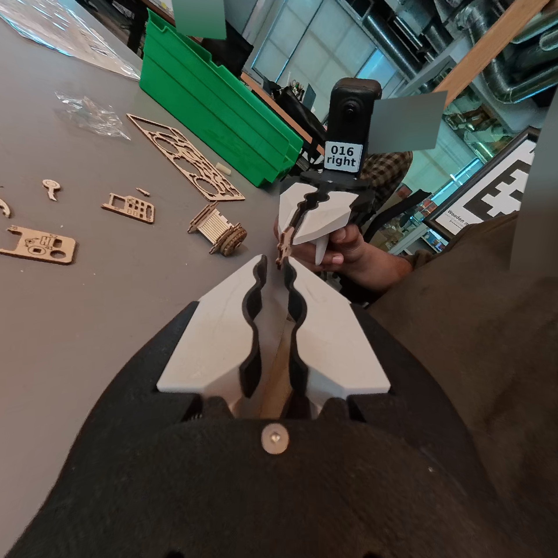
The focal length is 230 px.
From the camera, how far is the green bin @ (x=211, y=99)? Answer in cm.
Approximately 39.1 cm.
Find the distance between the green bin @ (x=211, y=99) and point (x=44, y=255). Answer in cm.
Approximately 38.3 cm.
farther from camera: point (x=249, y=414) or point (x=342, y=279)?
Point (x=342, y=279).
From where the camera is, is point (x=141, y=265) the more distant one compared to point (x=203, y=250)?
No.
